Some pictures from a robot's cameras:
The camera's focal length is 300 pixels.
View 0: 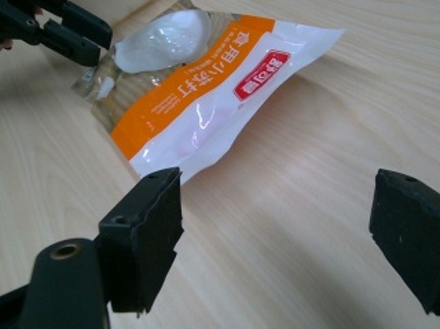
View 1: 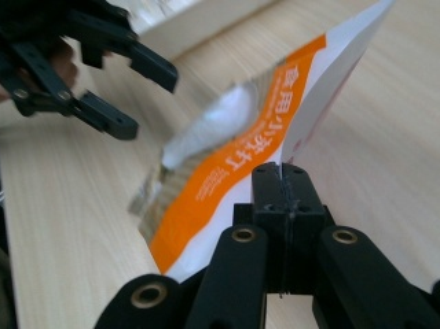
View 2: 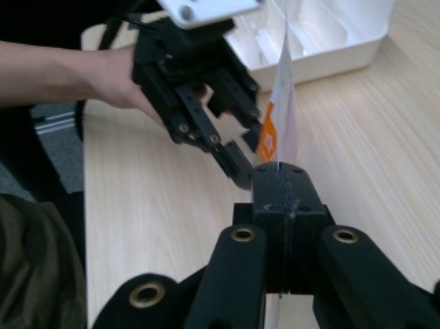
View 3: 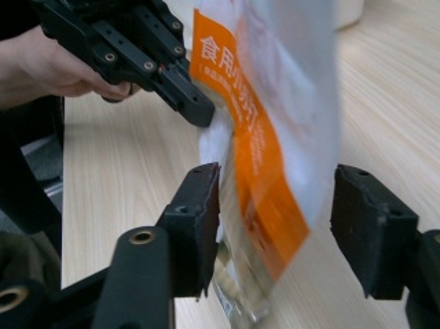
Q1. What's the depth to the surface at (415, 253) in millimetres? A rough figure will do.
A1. about 66 mm

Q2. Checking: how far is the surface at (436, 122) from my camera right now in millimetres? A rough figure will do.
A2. about 226 mm

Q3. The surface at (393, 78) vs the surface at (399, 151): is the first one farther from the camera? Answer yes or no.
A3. yes

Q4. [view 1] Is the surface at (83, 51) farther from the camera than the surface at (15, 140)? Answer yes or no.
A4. no

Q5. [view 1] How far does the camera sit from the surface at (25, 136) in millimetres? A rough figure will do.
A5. about 346 mm

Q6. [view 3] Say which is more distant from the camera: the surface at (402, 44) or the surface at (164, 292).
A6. the surface at (402, 44)

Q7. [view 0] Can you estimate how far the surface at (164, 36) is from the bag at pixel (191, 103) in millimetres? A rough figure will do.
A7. about 84 mm

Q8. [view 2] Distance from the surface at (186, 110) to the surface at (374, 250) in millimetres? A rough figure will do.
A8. about 177 mm

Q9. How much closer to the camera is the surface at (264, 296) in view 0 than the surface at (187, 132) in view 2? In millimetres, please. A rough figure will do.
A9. 68 mm

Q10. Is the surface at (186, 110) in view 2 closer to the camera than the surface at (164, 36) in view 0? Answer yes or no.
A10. yes

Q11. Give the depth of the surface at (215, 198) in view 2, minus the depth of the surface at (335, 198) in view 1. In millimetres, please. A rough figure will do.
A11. 103 mm

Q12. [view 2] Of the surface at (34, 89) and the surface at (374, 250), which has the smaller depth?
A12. the surface at (374, 250)

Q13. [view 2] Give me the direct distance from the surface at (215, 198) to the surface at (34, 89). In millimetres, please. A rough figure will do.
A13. about 211 mm

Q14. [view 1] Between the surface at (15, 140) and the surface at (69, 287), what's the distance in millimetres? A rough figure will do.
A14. about 198 mm

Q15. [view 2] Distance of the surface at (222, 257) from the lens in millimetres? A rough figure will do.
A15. about 63 mm

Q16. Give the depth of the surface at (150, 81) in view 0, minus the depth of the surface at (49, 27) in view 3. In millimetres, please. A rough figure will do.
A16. 33 mm

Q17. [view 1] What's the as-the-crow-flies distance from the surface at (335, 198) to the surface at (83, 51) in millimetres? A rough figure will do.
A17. about 230 mm

